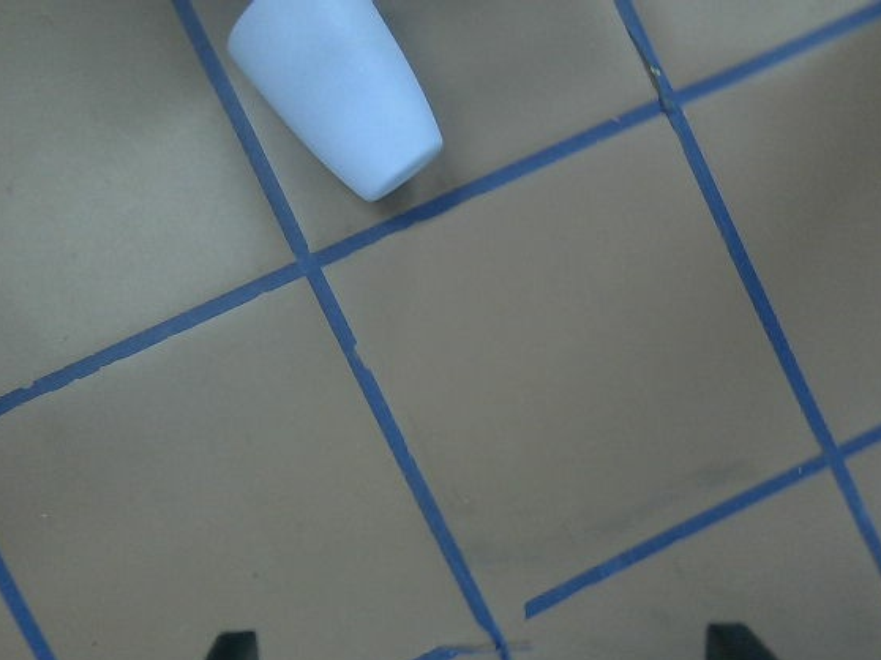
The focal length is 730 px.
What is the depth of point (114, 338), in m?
0.442
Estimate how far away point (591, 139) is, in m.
0.452
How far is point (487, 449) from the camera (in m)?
0.452
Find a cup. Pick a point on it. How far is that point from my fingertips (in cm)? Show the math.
Where the fingertips would meet: pixel (477, 645), depth ~ 16.0 cm
Cup: pixel (322, 59), depth ~ 38.5 cm
Forward = object depth - fingertip depth = 38.5 - 16.0 = 22.5 cm
Right of the fingertips ~ -6.4 cm
Down from the fingertips ~ -22.7 cm
Total distance = sqrt(forward**2 + right**2 + down**2) = sqrt(22.5**2 + (-6.4)**2 + (-22.7)**2) = 32.6 cm
